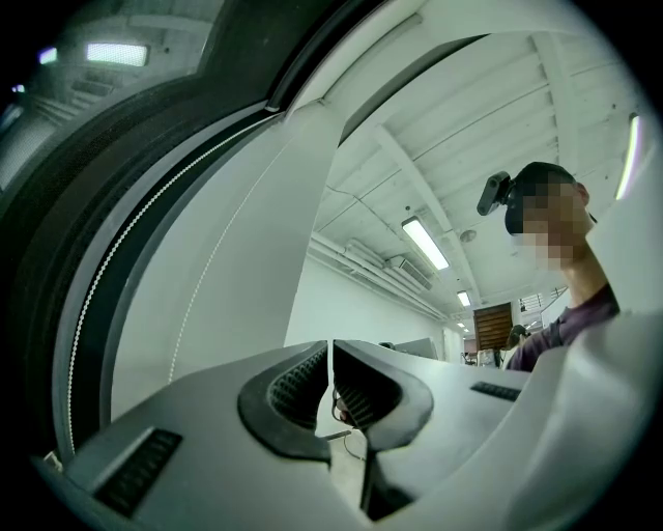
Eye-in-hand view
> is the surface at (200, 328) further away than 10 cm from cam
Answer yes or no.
yes
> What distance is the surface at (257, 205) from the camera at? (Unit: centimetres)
around 27 cm
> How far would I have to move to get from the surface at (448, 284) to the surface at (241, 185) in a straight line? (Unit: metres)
around 3.64 m
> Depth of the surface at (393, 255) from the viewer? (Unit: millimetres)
around 2373 mm
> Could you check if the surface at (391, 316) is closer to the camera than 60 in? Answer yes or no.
no
